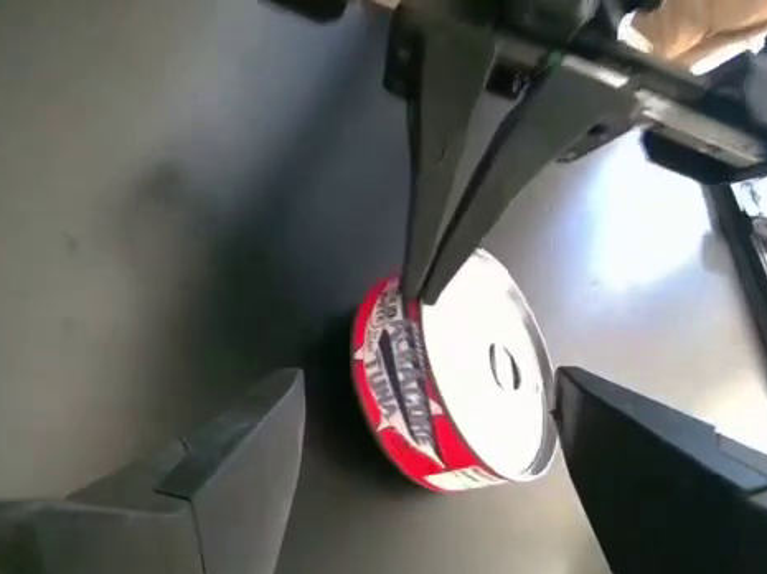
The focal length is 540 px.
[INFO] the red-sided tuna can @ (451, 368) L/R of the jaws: right
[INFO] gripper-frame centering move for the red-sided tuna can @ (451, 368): right: 0.4 in, down: 1.0 in
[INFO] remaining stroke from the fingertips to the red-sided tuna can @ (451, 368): 2.2 in
